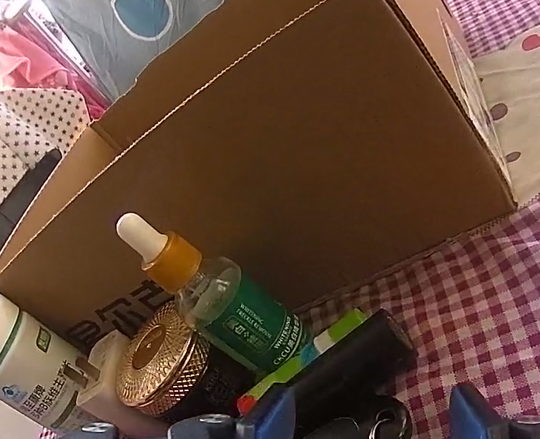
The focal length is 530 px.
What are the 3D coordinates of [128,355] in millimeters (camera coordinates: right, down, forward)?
(-68, 62, 241)

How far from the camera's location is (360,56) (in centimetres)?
16.1

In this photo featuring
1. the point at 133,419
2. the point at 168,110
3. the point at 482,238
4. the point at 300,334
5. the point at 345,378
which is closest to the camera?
the point at 345,378

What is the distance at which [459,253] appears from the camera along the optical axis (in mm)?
198

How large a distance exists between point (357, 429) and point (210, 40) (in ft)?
0.999

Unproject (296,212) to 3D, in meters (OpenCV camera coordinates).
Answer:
(0.010, -0.003, 0.205)

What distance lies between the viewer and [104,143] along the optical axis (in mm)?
447

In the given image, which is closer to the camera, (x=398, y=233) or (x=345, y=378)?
(x=345, y=378)

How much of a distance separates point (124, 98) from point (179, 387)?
283mm

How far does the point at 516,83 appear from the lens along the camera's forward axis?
0.814 feet

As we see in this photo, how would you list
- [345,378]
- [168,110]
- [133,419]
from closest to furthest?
[345,378], [133,419], [168,110]

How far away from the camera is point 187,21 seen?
1.606m

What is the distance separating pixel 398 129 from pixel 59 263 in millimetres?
172

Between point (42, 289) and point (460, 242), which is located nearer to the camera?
point (460, 242)

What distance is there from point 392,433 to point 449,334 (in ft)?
0.137

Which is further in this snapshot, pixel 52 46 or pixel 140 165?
pixel 52 46

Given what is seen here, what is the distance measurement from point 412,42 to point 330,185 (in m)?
0.061

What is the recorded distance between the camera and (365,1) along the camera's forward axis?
0.489 ft

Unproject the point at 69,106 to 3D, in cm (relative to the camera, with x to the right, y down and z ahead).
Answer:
(-56.5, -31.5, 139.4)

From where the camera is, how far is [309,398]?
0.577 ft

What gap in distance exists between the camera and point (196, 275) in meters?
0.197

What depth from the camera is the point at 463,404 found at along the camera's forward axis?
0.106 metres

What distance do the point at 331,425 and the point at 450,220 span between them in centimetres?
9.0
